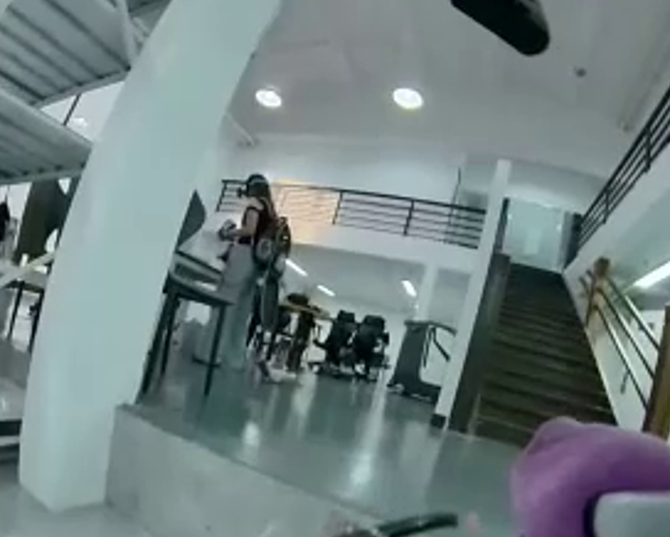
proximity winner the staircase at (x=518, y=380) vs the spot at (x=318, y=464): spot at (x=318, y=464)
the spot at (x=245, y=434) depth (from camera) (millimetres): 1036
depth diff the spot at (x=452, y=87) - the spot at (x=171, y=466) (millimetres): 5384
direct distance the spot at (x=318, y=464)–the spot at (x=400, y=227) (millimetres): 6225
measured depth of the spot at (x=479, y=501) (millimetres): 853
which farther the spot at (x=269, y=432) vs the spot at (x=400, y=227): spot at (x=400, y=227)
the staircase at (x=518, y=380) → the spot at (x=452, y=87) length (millimetres): 5370
